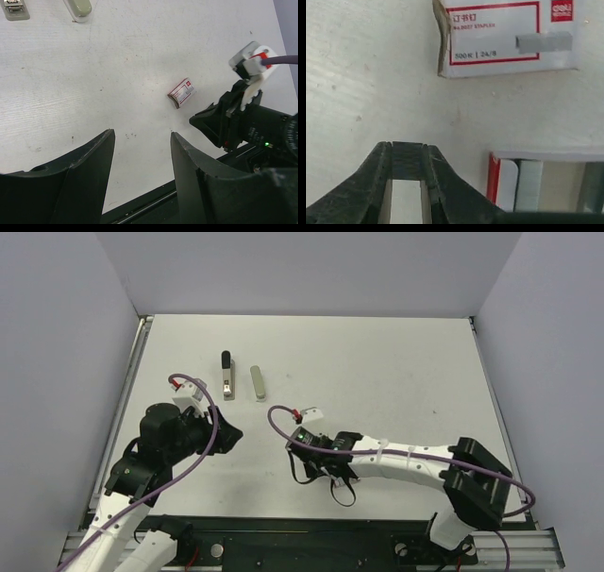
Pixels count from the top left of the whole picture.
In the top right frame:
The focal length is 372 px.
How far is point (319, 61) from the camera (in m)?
0.187
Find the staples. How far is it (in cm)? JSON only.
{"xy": [409, 160], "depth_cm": 14.6}
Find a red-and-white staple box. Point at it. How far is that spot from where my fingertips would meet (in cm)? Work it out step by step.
Where the fingertips would meet: at (406, 152), depth ≈ 14.9 cm
Red-and-white staple box: at (510, 42), depth ≈ 17.1 cm
Ahead = object depth − fingertip depth = 17.1 − 14.9 = 2.2 cm
Right of the fingertips ≈ 4.8 cm
Down from the fingertips ≈ -4.8 cm
Total distance = √(ahead² + right² + down²) = √(2.2² + 4.8² + (-4.8)²) = 7.1 cm
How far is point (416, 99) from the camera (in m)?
0.192
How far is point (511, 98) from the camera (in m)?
0.191
